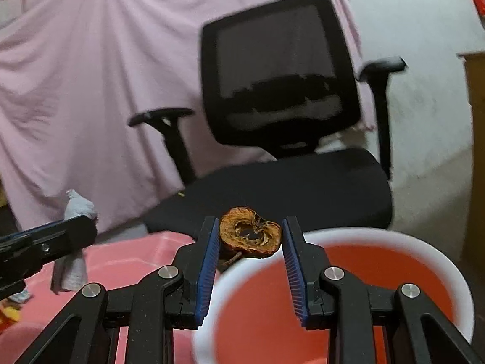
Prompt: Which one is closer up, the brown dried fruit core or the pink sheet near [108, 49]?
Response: Pretty sure it's the brown dried fruit core.

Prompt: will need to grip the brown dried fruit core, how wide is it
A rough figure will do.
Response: About 3 cm.

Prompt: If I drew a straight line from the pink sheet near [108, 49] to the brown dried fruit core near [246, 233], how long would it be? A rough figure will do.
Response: roughly 109 cm

